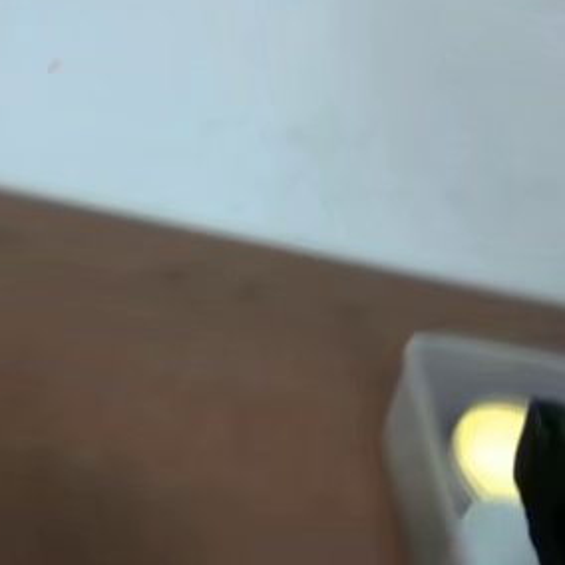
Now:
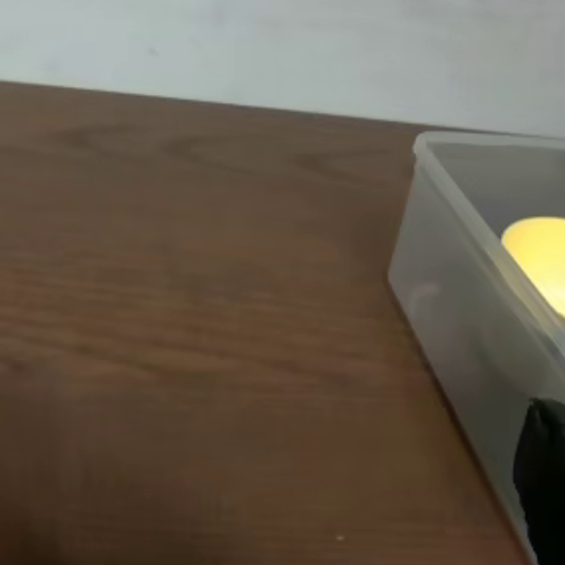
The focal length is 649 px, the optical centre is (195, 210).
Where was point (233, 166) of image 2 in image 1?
[286, 309]
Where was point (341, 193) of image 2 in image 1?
[365, 343]
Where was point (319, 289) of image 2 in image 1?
[331, 428]
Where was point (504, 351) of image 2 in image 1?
[431, 512]
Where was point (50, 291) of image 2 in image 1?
[145, 408]
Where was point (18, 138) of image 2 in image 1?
[130, 269]
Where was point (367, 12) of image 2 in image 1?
[407, 195]
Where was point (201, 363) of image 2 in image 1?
[239, 477]
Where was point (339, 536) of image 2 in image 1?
out of view
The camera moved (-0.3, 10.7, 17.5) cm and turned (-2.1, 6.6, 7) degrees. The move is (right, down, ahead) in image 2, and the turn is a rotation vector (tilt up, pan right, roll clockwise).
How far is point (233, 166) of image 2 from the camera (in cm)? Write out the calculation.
Match in image 1: (286, 309)
Lens distortion: small
Without the rotation = (286, 309) rotated by (2.1, -6.6, -7) degrees = (220, 277)
Disparity in y = 277 - 166 = 111 px
Pixels from centre = 277 - 210 = 67 px
Depth = (focal length · move down - pixels from centre · move ahead) / disparity = (649 · 10.7 - 67 · 17.5) / 111 = (6944.3 - 1172.5) / 111 = 5771.8 / 111 = 52.0 cm
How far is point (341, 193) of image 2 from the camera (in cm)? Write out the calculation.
Match in image 1: (365, 343)
Lens distortion: small
Without the rotation = (365, 343) rotated by (2.1, -6.6, -7) degrees = (299, 299)
Disparity in y = 299 - 193 = 106 px
Pixels from centre = 299 - 210 = 89 px
Depth = (focal length · move down - pixels from centre · move ahead) / disparity = (649 · 10.7 - 89 · 17.5) / 106 = (6944.3 - 1557.5) / 106 = 5386.8 / 106 = 50.8 cm
